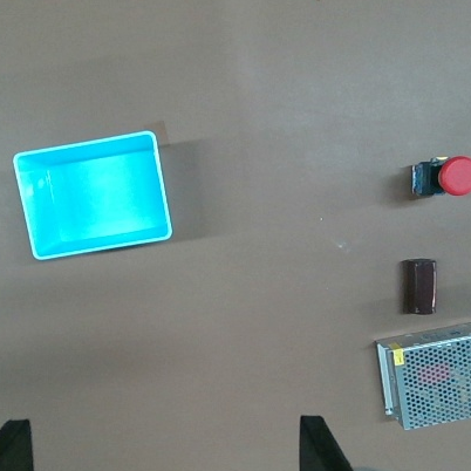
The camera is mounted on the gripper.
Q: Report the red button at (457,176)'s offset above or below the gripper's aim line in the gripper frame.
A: up: 116 millimetres
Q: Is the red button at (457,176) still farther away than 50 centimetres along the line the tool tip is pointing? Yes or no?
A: no
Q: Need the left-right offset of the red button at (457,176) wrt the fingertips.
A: right: 265 millimetres
